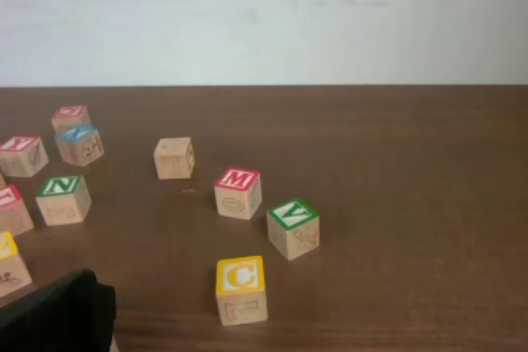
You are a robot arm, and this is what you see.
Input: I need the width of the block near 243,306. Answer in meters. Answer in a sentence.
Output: The width of the block near 243,306 is 0.030 meters.
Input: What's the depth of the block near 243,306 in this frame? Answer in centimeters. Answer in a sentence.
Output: The block near 243,306 appears at a camera distance of 28.1 centimeters.
